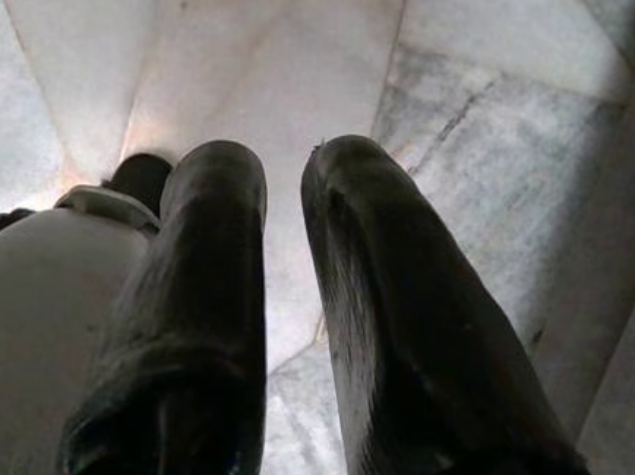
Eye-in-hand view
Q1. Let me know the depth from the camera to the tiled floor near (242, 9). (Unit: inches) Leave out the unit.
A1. 23.1

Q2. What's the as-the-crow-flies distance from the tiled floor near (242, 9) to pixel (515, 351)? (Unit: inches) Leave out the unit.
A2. 22.8

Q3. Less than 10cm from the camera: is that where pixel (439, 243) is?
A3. Yes

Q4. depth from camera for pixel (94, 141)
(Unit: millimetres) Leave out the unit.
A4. 581

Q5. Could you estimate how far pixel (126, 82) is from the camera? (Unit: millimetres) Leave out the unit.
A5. 577

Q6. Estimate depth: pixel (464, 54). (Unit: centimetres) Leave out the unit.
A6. 63.8

